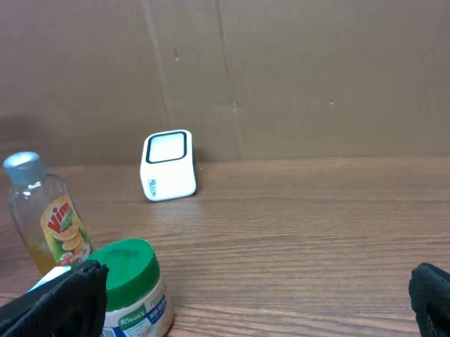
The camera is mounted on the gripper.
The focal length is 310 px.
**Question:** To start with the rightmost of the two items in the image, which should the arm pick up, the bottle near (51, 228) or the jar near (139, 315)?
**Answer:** The jar

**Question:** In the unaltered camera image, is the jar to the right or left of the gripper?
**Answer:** Left

